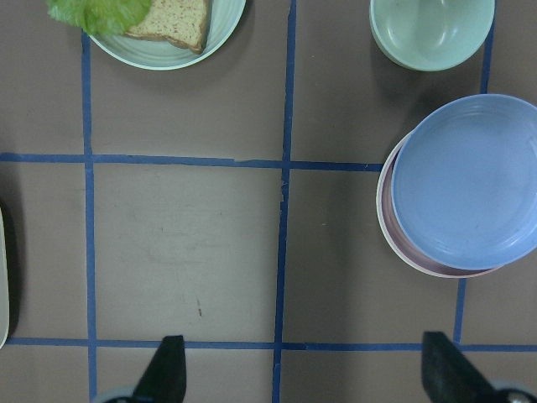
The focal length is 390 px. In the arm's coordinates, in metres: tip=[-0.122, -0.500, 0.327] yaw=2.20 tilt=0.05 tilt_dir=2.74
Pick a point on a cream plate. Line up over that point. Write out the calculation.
Cream plate: pixel (149, 54)
Where the gripper would land: (270, 225)
Offset right in the picture ≈ -0.137 m
Offset up in the picture ≈ 0.207 m
Picture right, in the arm's axes = (cos(yaw), sin(yaw)) = (cos(2.20), sin(2.20)) = (-0.589, 0.808)
Picture up, in the arm's axes = (-sin(yaw), cos(yaw)) = (-0.808, -0.589)
Move = offset right * picture right + offset up * picture up = -0.137 * (-0.589, 0.808) + 0.207 * (-0.808, -0.589) = (-0.087, -0.233) m
Target = tip + move = (-0.122, -0.500) + (-0.087, -0.233) = (-0.209, -0.733) m
Length of the move = sqrt((-0.087)^2 + (-0.233)^2) = 0.249 m
Lined up already (within 0.02 m)? 0.249 >= 0.02, so no
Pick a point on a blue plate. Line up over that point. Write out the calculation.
Blue plate: pixel (465, 180)
Where the gripper would land: (270, 225)
Offset right in the picture ≈ 0.246 m
Offset up in the picture ≈ 0.052 m
Picture right, in the arm's axes = (cos(yaw), sin(yaw)) = (cos(2.20), sin(2.20)) = (-0.589, 0.808)
Picture up, in the arm's axes = (-sin(yaw), cos(yaw)) = (-0.808, -0.589)
Move = offset right * picture right + offset up * picture up = 0.246 * (-0.589, 0.808) + 0.052 * (-0.808, -0.589) = (-0.187, 0.168) m
Target = tip + move = (-0.122, -0.500) + (-0.187, 0.168) = (-0.309, -0.332) m
Length of the move = sqrt((-0.187)^2 + 0.168^2) = 0.251 m
Lined up already (within 0.02 m)? 0.251 >= 0.02, so no
